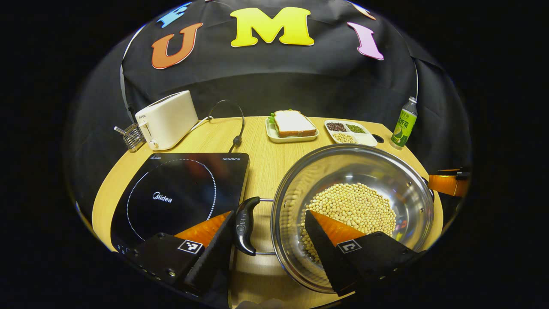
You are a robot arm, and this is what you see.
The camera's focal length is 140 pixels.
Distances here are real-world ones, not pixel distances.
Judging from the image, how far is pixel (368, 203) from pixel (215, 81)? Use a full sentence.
The direct distance between pixel (368, 203) and pixel (215, 81) works out to 25.3 inches.
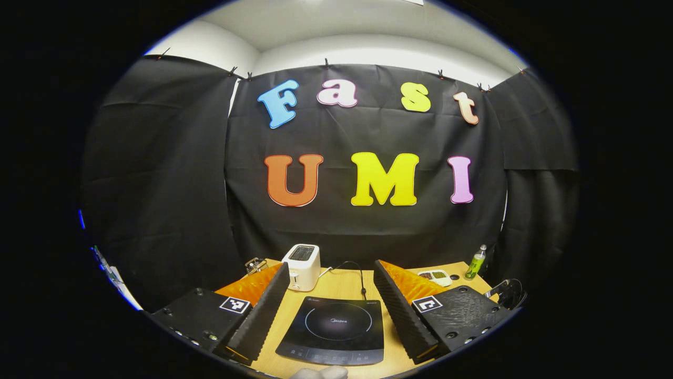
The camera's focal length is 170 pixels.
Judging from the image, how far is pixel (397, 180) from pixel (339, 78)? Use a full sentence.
The direct distance between pixel (397, 180) and pixel (339, 78) works out to 29.1 inches.
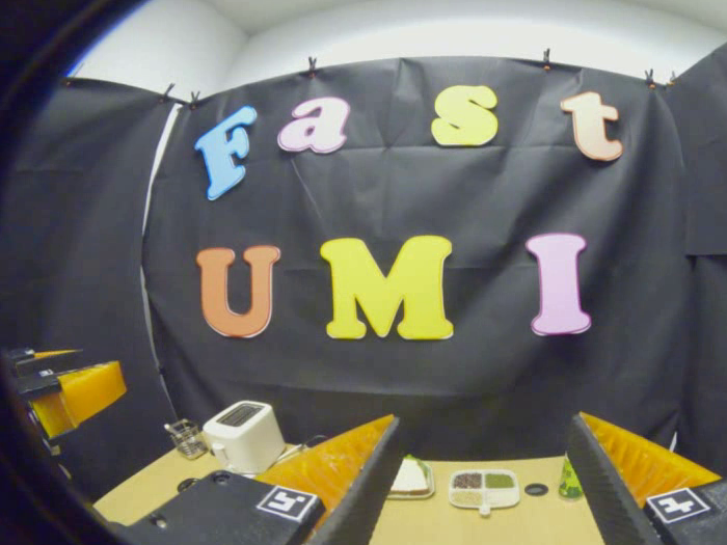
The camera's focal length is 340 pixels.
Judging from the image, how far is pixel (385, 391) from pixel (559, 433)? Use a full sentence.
The direct distance between pixel (385, 391) and pixel (559, 433) works out to 21.4 inches.
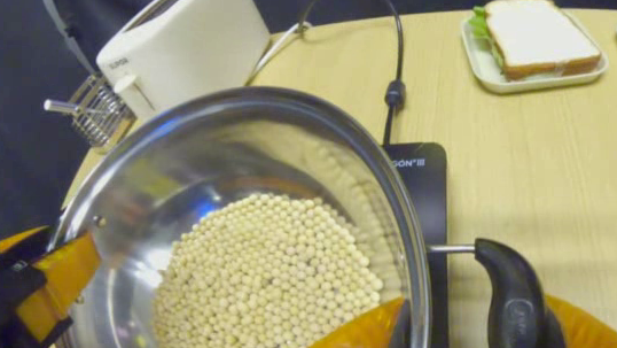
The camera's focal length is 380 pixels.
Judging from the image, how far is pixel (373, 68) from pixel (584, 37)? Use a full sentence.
The direct distance between pixel (373, 68) and pixel (584, 37) works out to 10.0 inches.
